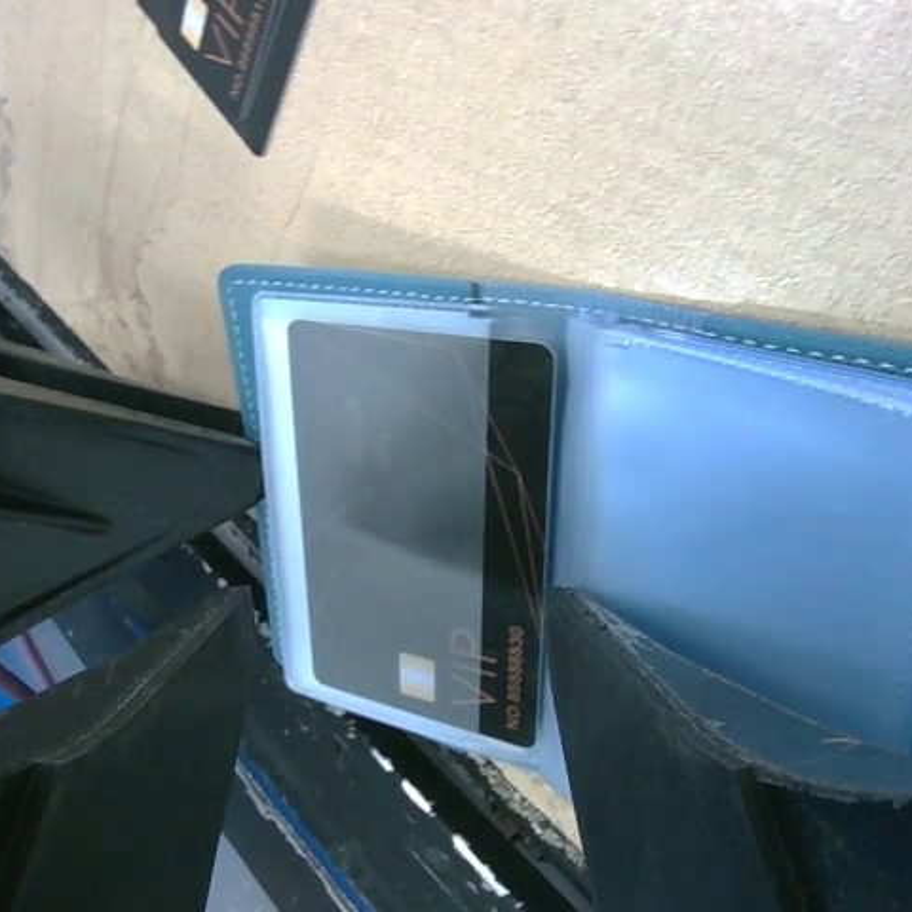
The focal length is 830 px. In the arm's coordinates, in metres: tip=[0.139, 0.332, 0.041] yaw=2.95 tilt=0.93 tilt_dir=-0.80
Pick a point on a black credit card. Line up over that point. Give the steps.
Black credit card: at (403, 515)
Going straight down, the gripper lands at: (471, 579)
Offset right in the image ≈ -0.014 m
Offset up in the image ≈ 0.010 m
Image right, in the arm's axes = (cos(yaw), sin(yaw)) = (cos(2.95), sin(2.95)) = (-0.982, 0.190)
Image up, in the arm's axes = (-sin(yaw), cos(yaw)) = (-0.190, -0.982)
Move = offset right · image right + offset up · image up = -0.014 · (-0.982, 0.190) + 0.010 · (-0.190, -0.982) = (0.012, -0.012) m
Target = tip + move = (0.139, 0.332) + (0.012, -0.012) = (0.151, 0.320) m
Distance to move = √(0.012² + (-0.012)²) = 0.017 m
Lined up before the move (within 0.02 m)? 0.017 < 0.02, so yes
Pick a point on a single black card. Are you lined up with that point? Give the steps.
Single black card: at (234, 57)
Going straight down, the gripper lands at: (471, 579)
Offset right in the image ≈ -0.084 m
Offset up in the image ≈ 0.100 m
Image right, in the arm's axes = (cos(yaw), sin(yaw)) = (cos(2.95), sin(2.95)) = (-0.982, 0.190)
Image up, in the arm's axes = (-sin(yaw), cos(yaw)) = (-0.190, -0.982)
Move = offset right · image right + offset up · image up = -0.084 · (-0.982, 0.190) + 0.100 · (-0.190, -0.982) = (0.063, -0.114) m
Target = tip + move = (0.139, 0.332) + (0.063, -0.114) = (0.202, 0.218) m
Distance to move = √(0.063² + (-0.114)²) = 0.130 m
Lined up (within 0.02 m)? 0.130 ≥ 0.02, so no
